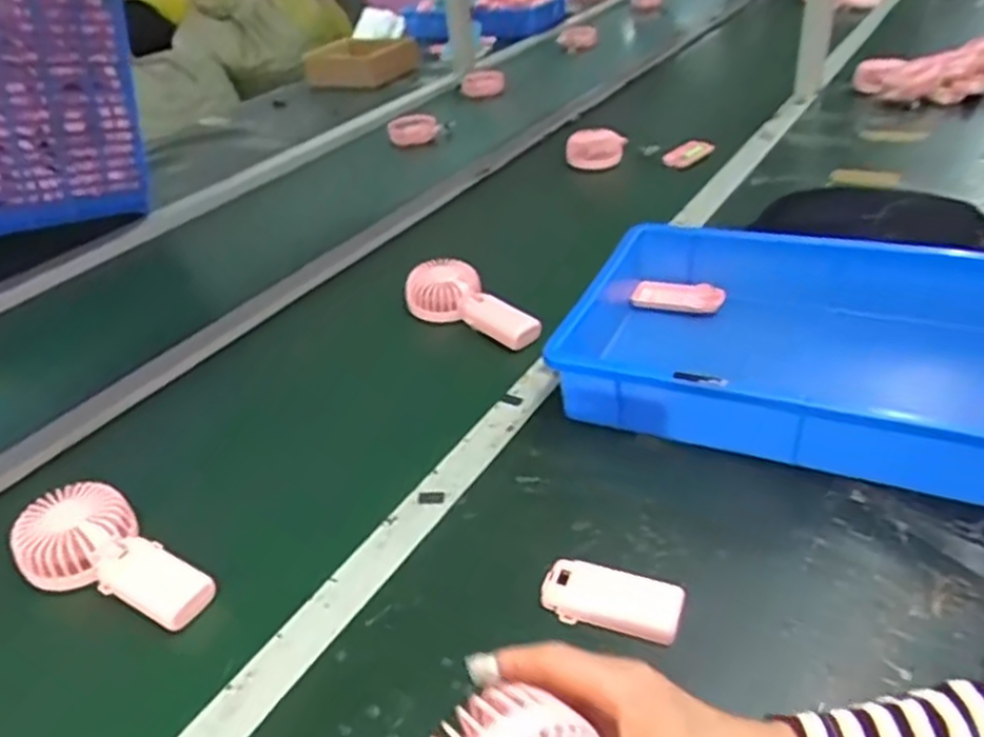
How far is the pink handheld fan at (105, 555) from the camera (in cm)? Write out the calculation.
Opposite edges: (37, 499), (179, 631)
Real size ≈ 15.5 cm
Size in pixels = √((179 - 37)² + (631 - 499)²) = 194 px
Focal length ≈ 760 px
Depth = focal length · real size / size in pixels = 760 · 15.5 / 194 = 60.7 cm
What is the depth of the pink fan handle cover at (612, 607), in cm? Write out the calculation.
Opposite edges: (541, 584), (681, 616)
Real size ≈ 10.0 cm
Size in pixels = √((681 - 541)² + (616 - 584)²) = 144 px
Depth = focal length · real size / size in pixels = 760 · 10.0 / 144 = 52.8 cm
